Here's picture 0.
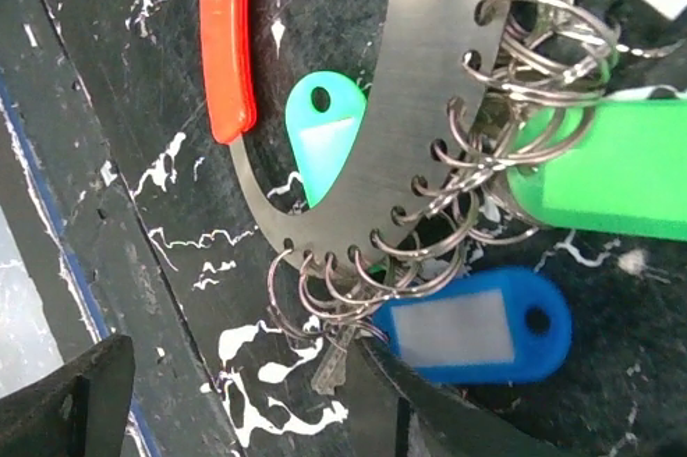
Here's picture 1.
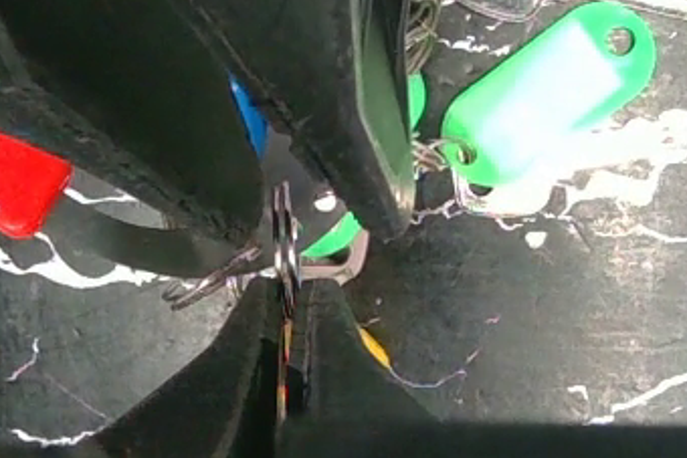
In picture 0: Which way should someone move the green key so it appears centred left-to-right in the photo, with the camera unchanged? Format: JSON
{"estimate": "left"}

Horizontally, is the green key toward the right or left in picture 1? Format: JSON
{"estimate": "right"}

